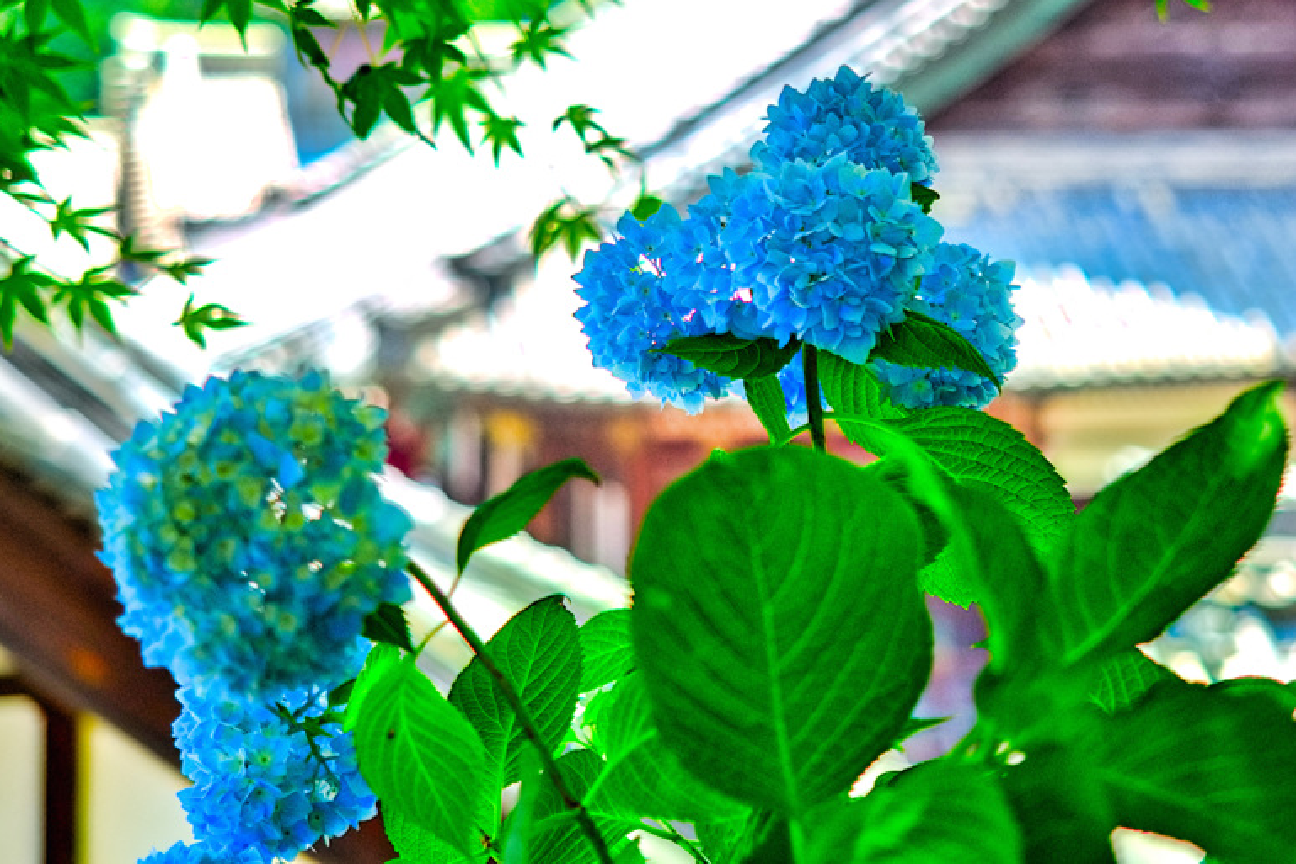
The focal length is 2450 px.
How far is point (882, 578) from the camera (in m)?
1.024
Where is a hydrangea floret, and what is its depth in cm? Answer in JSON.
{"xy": [255, 533], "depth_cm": 100.1}
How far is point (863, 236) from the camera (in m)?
1.152
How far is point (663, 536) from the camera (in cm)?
101.6
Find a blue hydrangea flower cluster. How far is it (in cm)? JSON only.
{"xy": [799, 258], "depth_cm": 114.4}
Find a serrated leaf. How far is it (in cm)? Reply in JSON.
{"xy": [781, 625], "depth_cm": 102.2}
